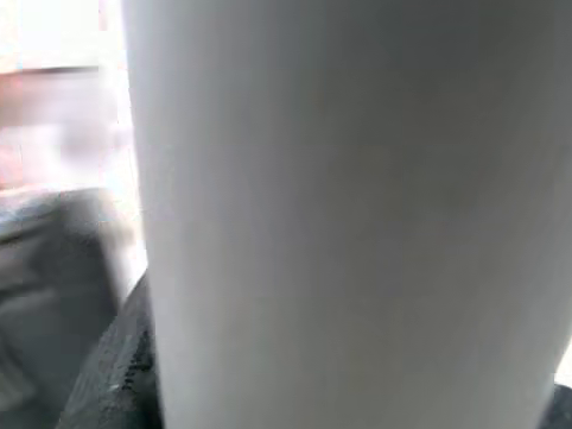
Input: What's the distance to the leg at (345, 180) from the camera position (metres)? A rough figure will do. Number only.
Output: 0.05
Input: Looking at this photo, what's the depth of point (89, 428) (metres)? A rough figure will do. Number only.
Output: 0.06
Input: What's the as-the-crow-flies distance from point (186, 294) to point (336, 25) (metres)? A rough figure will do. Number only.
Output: 0.03
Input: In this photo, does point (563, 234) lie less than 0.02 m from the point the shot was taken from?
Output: Nope
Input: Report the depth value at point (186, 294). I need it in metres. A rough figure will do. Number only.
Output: 0.06
